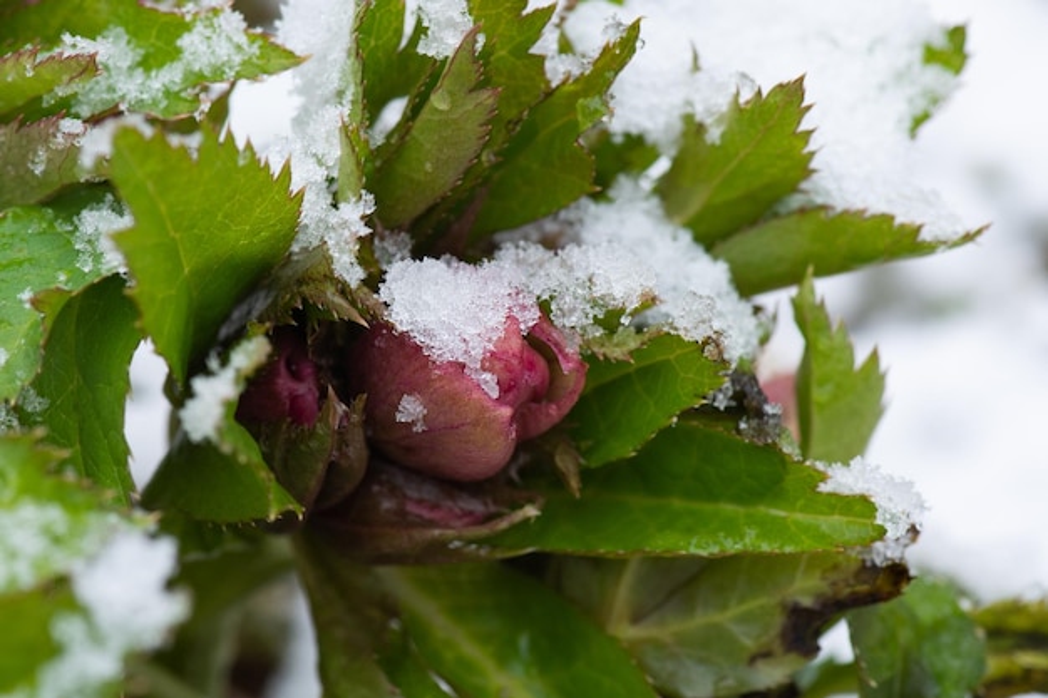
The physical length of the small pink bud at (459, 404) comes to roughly 24 mm.
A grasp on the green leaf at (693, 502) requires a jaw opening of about 16 mm.
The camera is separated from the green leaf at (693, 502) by 216 mm.
